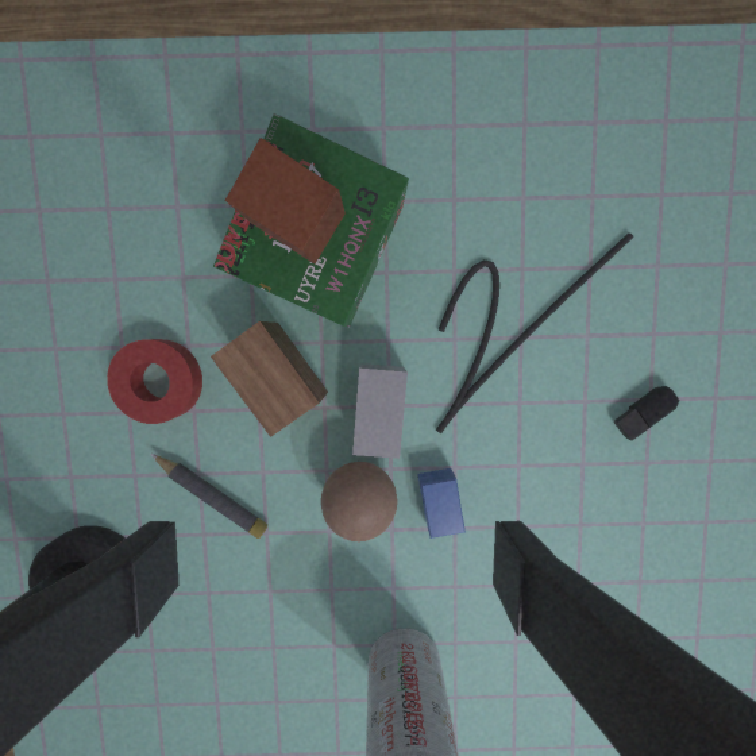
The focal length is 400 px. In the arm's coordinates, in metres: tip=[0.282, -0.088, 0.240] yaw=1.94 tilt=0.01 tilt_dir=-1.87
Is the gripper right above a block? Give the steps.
Block: pixel (380, 411)
Going straight down, the gripper lands at: (361, 415)
Error right in the picture: about 0.014 m
Error up in the picture: about 0.003 m
Picture right, in the arm's axes = (cos(yaw), sin(yaw)) = (cos(1.94), sin(1.94)) = (-0.361, 0.933)
Picture up, in the arm's axes = (-sin(yaw), cos(yaw)) = (-0.933, -0.361)
Move = error right * picture right + error up * picture up = 0.014 * (-0.361, 0.933) + 0.003 * (-0.933, -0.361) = (-0.008, 0.012) m
Goal = tip + move = (0.282, -0.088) + (-0.008, 0.012) = (0.274, -0.076) m
Length of the move = sqrt((-0.008)^2 + 0.012^2) = 0.014 m
Lined up (within 0.02 m)? 0.014 < 0.02, so yes
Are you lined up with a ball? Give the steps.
Ball: pixel (359, 501)
Going straight down, the gripper lands at: (361, 415)
Error right in the picture: about -0.001 m
Error up in the picture: about -0.061 m
Picture right, in the arm's axes = (cos(yaw), sin(yaw)) = (cos(1.94), sin(1.94)) = (-0.361, 0.933)
Picture up, in the arm's axes = (-sin(yaw), cos(yaw)) = (-0.933, -0.361)
Move = error right * picture right + error up * picture up = -0.001 * (-0.361, 0.933) + (-0.061) * (-0.933, -0.361) = (0.057, 0.021) m
Goal = tip + move = (0.282, -0.088) + (0.057, 0.021) = (0.339, -0.067) m
Length of the move = sqrt(0.057^2 + 0.021^2) = 0.061 m
Lined up (within 0.02 m)? 0.061 >= 0.02, so no
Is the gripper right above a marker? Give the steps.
Marker: pixel (212, 497)
Going straight down, the gripper lands at: (361, 415)
Error right in the picture: about -0.128 m
Error up in the picture: about -0.078 m
Picture right, in the arm's axes = (cos(yaw), sin(yaw)) = (cos(1.94), sin(1.94)) = (-0.361, 0.933)
Picture up, in the arm's axes = (-sin(yaw), cos(yaw)) = (-0.933, -0.361)
Move = error right * picture right + error up * picture up = -0.128 * (-0.361, 0.933) + (-0.078) * (-0.933, -0.361) = (0.119, -0.091) m
Goal = tip + move = (0.282, -0.088) + (0.119, -0.091) = (0.401, -0.179) m
Length of the move = sqrt(0.119^2 + (-0.091)^2) = 0.150 m
Lined up (within 0.02 m)? 0.150 >= 0.02, so no
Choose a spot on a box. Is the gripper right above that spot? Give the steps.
Box: pixel (344, 247)
Going straight down, the gripper lands at: (361, 415)
Error right in the picture: about -0.010 m
Error up in the picture: about 0.118 m
Picture right, in the arm's axes = (cos(yaw), sin(yaw)) = (cos(1.94), sin(1.94)) = (-0.361, 0.933)
Picture up, in the arm's axes = (-sin(yaw), cos(yaw)) = (-0.933, -0.361)
Move = error right * picture right + error up * picture up = -0.010 * (-0.361, 0.933) + 0.118 * (-0.933, -0.361) = (-0.106, -0.052) m
Goal = tip + move = (0.282, -0.088) + (-0.106, -0.052) = (0.176, -0.140) m
Length of the move = sqrt((-0.106)^2 + (-0.052)^2) = 0.118 m
Lined up (within 0.02 m)? 0.118 >= 0.02, so no
